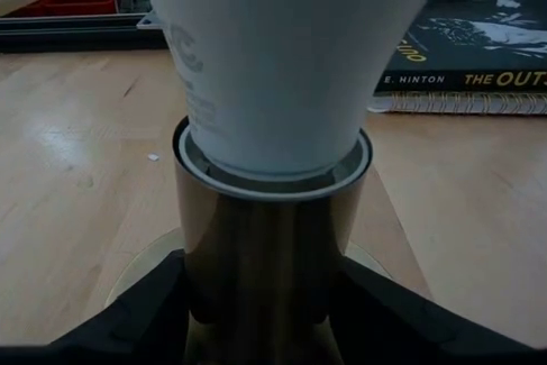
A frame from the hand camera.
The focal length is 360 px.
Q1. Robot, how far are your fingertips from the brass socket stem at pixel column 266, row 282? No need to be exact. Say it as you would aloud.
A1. Thirty-three millimetres

